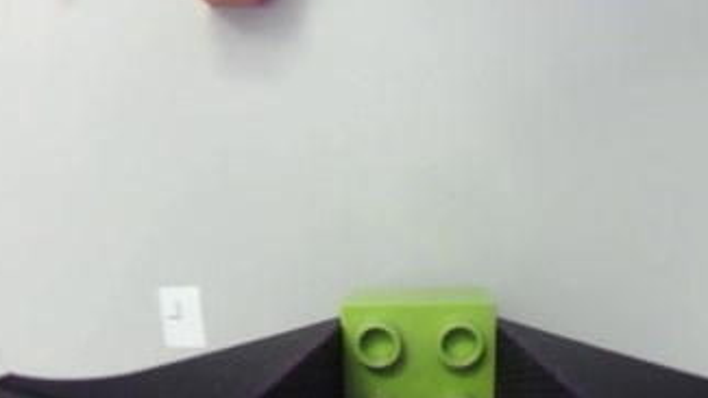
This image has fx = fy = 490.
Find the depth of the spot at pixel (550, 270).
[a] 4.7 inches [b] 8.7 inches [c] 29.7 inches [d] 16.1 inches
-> a
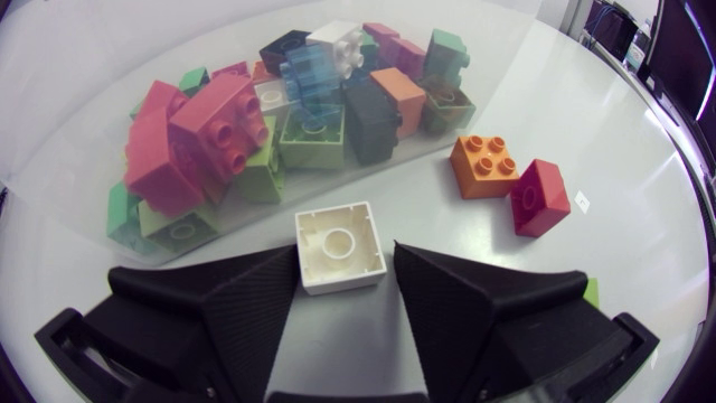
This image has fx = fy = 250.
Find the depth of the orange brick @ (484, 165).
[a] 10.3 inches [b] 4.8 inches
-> b
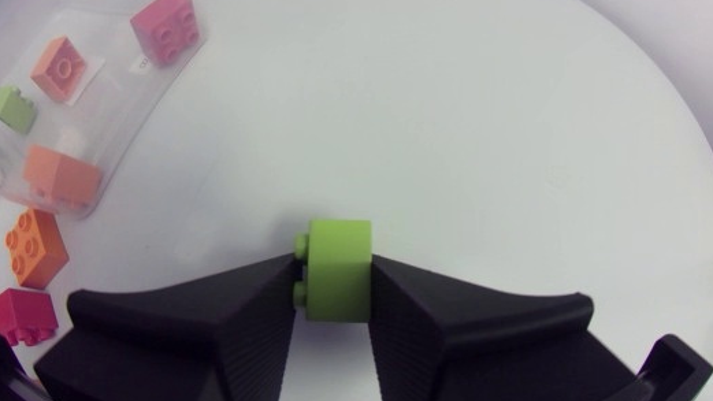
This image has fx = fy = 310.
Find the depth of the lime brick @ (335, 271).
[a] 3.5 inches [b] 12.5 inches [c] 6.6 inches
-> a
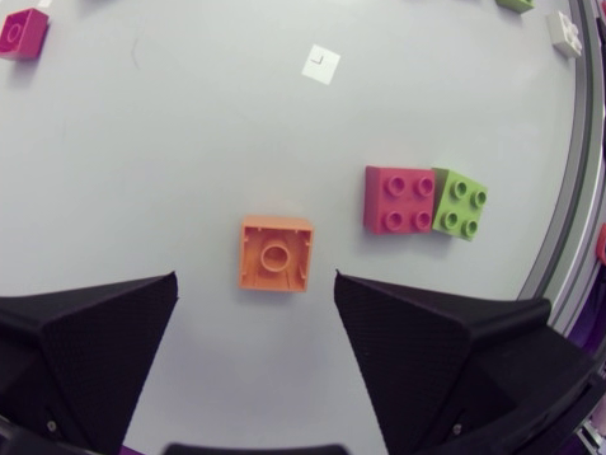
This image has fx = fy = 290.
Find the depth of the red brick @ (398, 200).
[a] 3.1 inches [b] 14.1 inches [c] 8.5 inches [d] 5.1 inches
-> d
